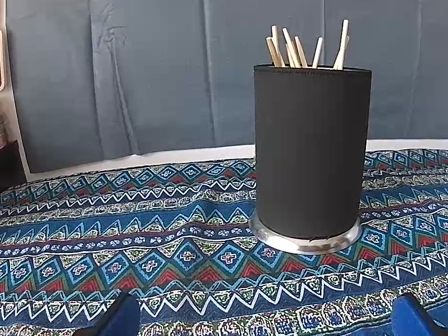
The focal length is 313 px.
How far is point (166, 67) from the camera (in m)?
0.461
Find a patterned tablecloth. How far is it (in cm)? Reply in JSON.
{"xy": [215, 334], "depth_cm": 20.2}
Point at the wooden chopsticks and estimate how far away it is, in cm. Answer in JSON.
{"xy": [301, 52], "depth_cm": 29.3}
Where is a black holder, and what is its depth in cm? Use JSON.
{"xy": [309, 152], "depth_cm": 24.8}
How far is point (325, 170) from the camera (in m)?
0.256
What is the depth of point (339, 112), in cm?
23.4
